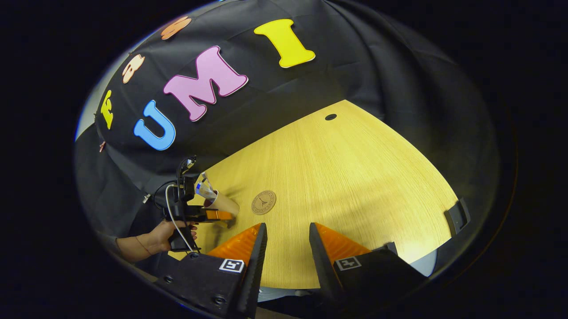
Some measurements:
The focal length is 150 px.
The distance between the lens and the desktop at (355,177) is 11.6 inches.
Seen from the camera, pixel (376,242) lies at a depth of 6.6 inches.
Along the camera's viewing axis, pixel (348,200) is 10.4 inches out.
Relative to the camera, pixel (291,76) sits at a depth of 20.0 inches.
